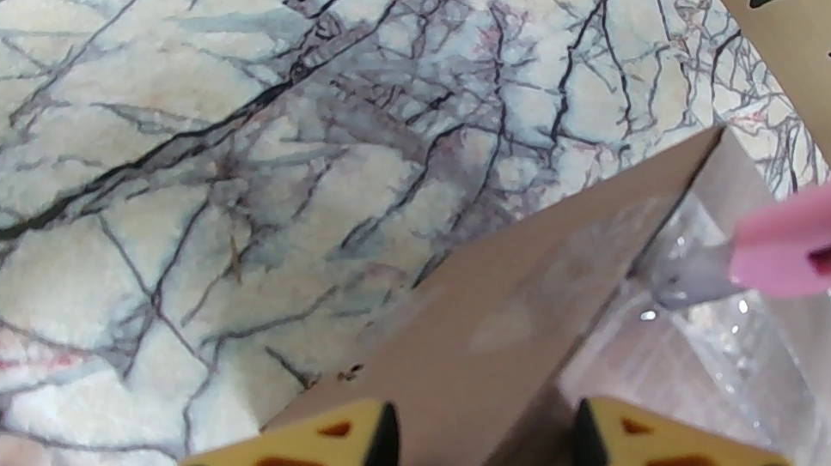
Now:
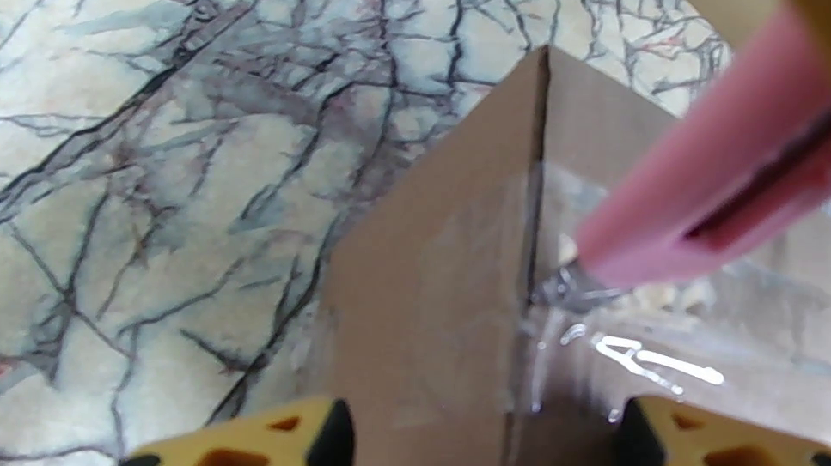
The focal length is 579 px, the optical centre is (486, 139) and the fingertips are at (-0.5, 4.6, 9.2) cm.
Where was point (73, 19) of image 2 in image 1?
[187, 12]
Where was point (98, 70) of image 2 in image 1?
[210, 72]
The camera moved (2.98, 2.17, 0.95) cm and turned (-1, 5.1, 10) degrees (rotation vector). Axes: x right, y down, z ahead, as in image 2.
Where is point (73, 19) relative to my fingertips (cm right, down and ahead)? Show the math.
Match in image 1: (187, 12)
Lens distortion: too large to triangulate
Depth by eye ≈ 22.4 cm
Right of the camera ≈ -20.6 cm
Down from the camera ≈ -6.0 cm
From the fingertips = (right, down, depth) − fingertips = (-20.6, -6.0, 22.4) − (-0.5, 4.6, 9.2) = (-20.1, -10.6, 13.2) cm
Between the fingers? no
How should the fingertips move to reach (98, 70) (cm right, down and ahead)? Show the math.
Match in image 1: (210, 72)
Lens distortion: too large to triangulate
Depth by eye ≈ 22.3 cm
Right of the camera ≈ -18.4 cm
Down from the camera ≈ -3.3 cm
From the fingertips = (right, down, depth) − fingertips = (-18.4, -3.3, 22.3) − (-0.5, 4.6, 9.2) = (-17.9, -7.9, 13.1) cm
Between the fingers? no
